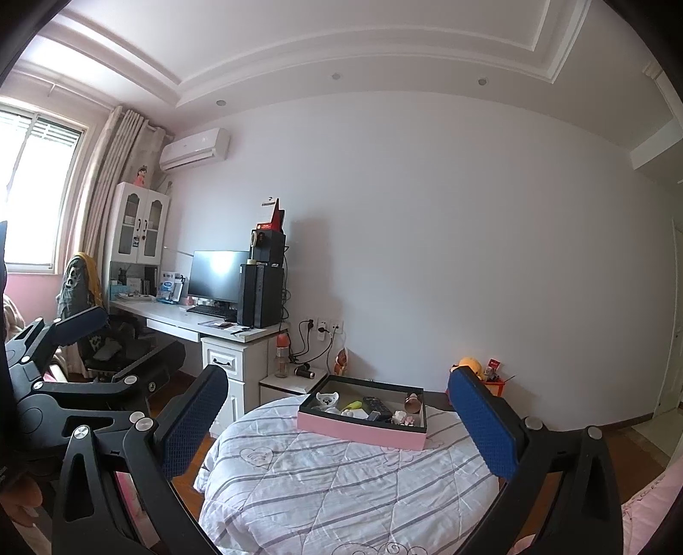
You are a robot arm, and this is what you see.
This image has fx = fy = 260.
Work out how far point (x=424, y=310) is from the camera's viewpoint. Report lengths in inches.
61.9
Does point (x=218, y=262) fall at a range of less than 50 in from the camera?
nope
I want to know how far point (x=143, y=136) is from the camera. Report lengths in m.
1.866
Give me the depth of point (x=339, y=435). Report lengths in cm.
48.9
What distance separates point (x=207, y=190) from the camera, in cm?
204.6
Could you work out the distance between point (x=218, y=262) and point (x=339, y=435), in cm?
160.4
